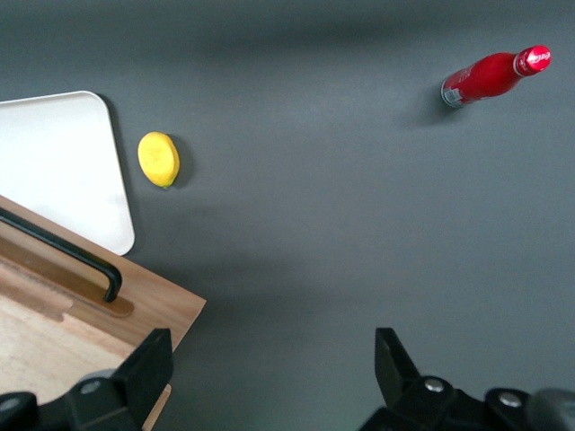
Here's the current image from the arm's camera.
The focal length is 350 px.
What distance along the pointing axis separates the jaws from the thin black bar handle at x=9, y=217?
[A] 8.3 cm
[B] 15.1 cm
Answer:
[B]
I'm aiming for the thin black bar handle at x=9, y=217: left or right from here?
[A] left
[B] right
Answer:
[A]
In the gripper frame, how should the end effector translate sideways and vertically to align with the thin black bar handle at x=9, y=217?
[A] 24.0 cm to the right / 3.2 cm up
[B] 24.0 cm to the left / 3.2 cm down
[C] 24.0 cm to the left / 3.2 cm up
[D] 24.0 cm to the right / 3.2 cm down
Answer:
[C]
